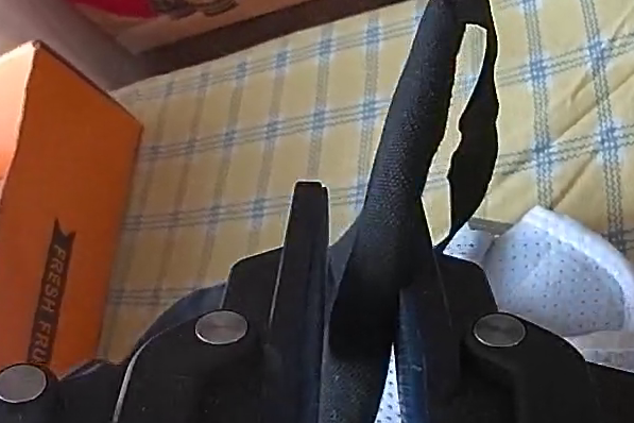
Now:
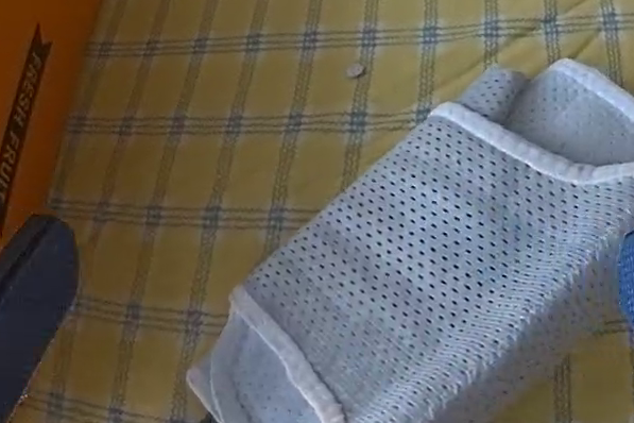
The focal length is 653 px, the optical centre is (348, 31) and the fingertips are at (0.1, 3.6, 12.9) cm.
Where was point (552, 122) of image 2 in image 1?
[520, 284]
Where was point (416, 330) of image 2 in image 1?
out of view
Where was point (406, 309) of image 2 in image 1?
out of view
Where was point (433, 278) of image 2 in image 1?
out of view
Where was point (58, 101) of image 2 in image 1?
[92, 281]
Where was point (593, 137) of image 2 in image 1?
[563, 297]
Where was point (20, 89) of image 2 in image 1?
[46, 281]
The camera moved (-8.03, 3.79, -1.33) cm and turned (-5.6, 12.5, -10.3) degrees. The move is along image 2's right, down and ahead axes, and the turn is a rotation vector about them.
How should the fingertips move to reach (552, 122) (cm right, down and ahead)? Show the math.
In image 1: (520, 284)
Lens distortion: large, but it mostly cancels out here
Corrected for the turn = (520, 284) rotated by (5.6, -12.5, 10.3) degrees = (332, 220)
Disparity in x = 332 - 552 = -220 px
Pixels from centre = 332 - 348 = -16 px
Depth = (focal length * move right - pixels from centre * move ahead) / disparity = (653 * (-8.03) - (-16) * (-1.33)) / (-220) = (-5243.59 - 21.28) / (-220) = -5264.87 / (-220) = 23.9 cm
Right of the camera ~ 7.8 cm
Down from the camera ~ 3.5 cm
From the fingertips = (right, down, depth) - fingertips = (7.8, 3.5, 23.9) - (0.1, 3.6, 12.9) = (7.7, -0.1, 11.0) cm
Is that point where the fingertips would close? no
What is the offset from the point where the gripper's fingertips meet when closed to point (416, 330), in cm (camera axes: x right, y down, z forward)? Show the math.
In image 1: out of view, so can't triangulate
Estimated depth ~ 19.4 cm
Right of the camera ~ 2.2 cm
Down from the camera ~ 9.6 cm
From the fingertips = (right, down, depth) - fingertips = (2.2, 9.6, 19.4) - (0.1, 3.6, 12.9) = (2.1, 6.0, 6.5) cm
Is that point where the fingertips would close? no
